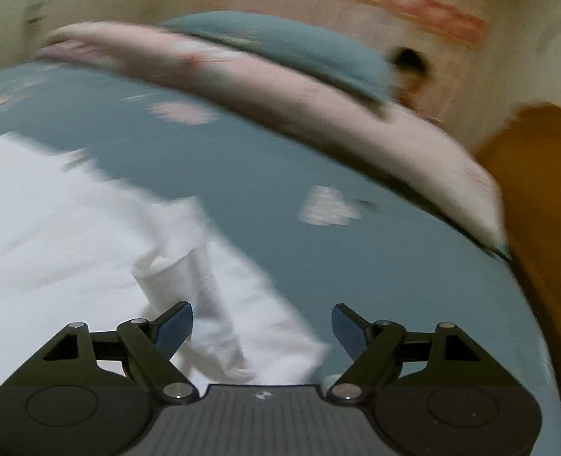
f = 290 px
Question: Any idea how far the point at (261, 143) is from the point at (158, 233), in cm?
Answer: 36.2

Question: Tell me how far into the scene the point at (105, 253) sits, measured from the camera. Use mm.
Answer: 192

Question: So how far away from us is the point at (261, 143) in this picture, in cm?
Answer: 54.2

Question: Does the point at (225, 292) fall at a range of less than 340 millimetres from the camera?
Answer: Yes

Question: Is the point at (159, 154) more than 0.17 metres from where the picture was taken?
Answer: Yes

